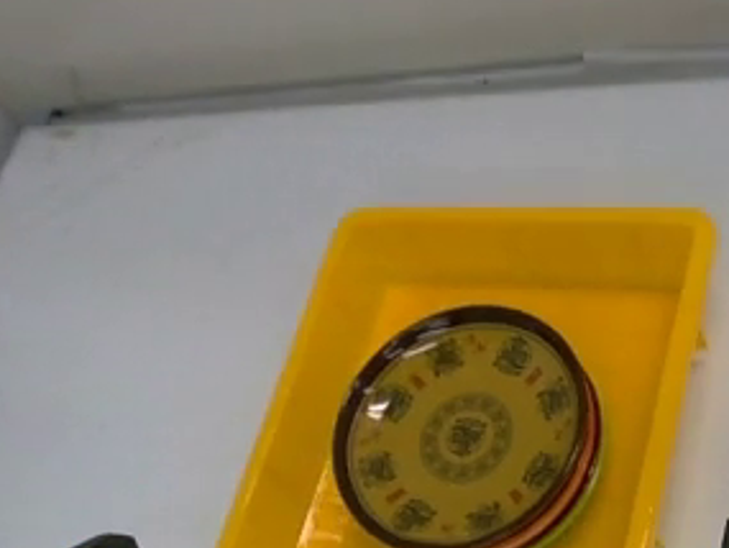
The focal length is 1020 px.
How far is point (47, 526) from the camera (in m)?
0.71
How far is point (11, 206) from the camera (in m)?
0.90
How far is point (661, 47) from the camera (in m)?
0.72
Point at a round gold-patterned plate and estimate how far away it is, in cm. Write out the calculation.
Position in the image: (464, 426)
Opposite edges: (367, 526), (561, 340)
Apparent span = √((561 - 367)² + (526 - 340)²) = 269 px
Physical span ≈ 14.8 cm
Depth = focal length · physical span / apparent span = 1020 · 14.8 / 269 = 56.1 cm
